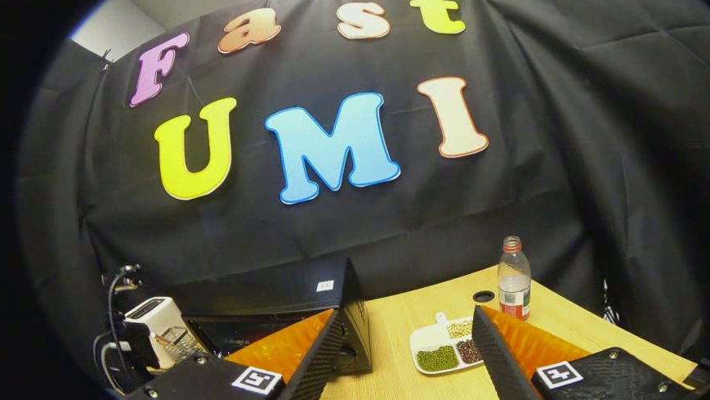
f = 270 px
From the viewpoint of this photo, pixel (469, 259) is 67.4 cm away.
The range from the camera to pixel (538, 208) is 65.9 cm.
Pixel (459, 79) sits 69.1 cm from the camera.
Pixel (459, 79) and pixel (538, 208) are 51.7 cm apart.
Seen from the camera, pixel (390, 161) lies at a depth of 69.1 cm.
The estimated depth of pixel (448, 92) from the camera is 69.1 cm.
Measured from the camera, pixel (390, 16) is 70.2 cm away.
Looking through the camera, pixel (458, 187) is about 68.3 cm away.
